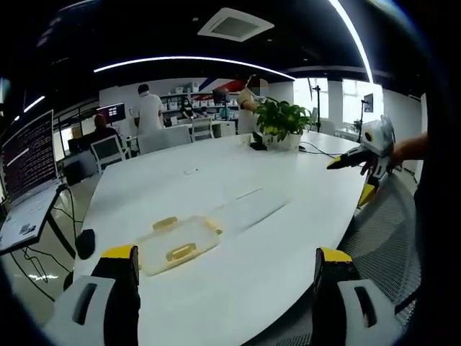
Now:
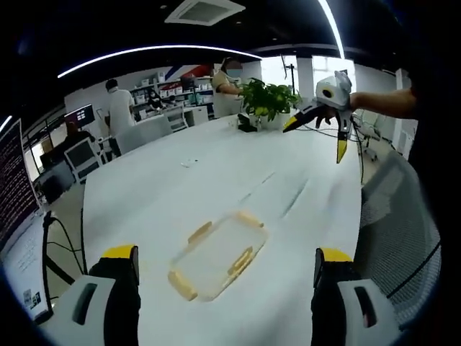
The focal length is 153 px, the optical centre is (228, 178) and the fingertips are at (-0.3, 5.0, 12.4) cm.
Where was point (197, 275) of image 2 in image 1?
[149, 255]
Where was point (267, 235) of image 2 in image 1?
[219, 241]
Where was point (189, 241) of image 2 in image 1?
[153, 227]
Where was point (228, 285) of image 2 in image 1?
[167, 269]
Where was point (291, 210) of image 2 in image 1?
[255, 225]
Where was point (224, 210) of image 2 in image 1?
[195, 212]
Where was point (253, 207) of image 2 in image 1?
[220, 216]
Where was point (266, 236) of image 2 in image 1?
[218, 241]
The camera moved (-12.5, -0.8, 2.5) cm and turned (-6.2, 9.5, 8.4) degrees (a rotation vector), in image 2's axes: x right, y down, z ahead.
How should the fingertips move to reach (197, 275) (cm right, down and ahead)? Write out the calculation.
In image 1: (149, 255)
Lens distortion: too large to triangulate
Depth ≈ 21.7 cm
Right of the camera ≈ -5.2 cm
Down from the camera ≈ 16.4 cm
From the fingertips = (right, down, depth) − fingertips = (-5.2, 16.4, 21.7) − (-0.3, 5.0, 12.4) = (-4.9, 11.4, 9.3) cm
Is that point where the fingertips would close? no
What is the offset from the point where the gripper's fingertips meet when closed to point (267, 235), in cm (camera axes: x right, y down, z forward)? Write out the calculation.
In image 1: (219, 241)
Lens distortion: small
Corrected for the turn = (219, 241) rotated by (6.2, -9.5, -8.4) degrees = (202, 226)
Disparity in x = 202 − 267 = -65 px
Pixels from centre = 202 − 228 = -26 px
Depth = (focal length × move right − pixels from centre × move ahead) / disparity = (153 × (-12.5) − (-26) × 2.5) / (-65) = (-1912.5 − (-65)) / (-65) = -1847.5 / (-65) = 28.4 cm
Right of the camera ≈ 7.8 cm
Down from the camera ≈ 11.4 cm
From the fingertips = (right, down, depth) − fingertips = (7.8, 11.4, 28.4) − (-0.3, 5.0, 12.4) = (8.1, 6.4, 16.0) cm
Is that point where the fingertips would close? no
